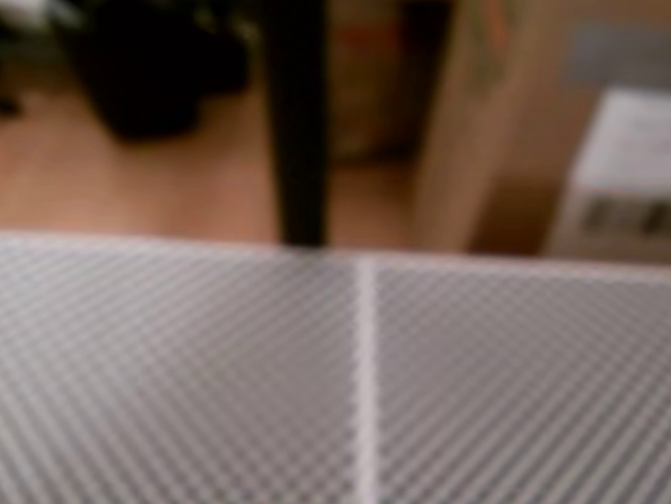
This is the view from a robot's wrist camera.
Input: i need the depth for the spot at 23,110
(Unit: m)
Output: 1.372 m
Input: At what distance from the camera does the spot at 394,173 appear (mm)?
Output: 1340 mm
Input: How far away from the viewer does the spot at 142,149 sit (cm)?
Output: 131.6 cm
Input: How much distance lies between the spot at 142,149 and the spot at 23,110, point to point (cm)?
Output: 33.0 cm
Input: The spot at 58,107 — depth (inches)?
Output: 54.7 in
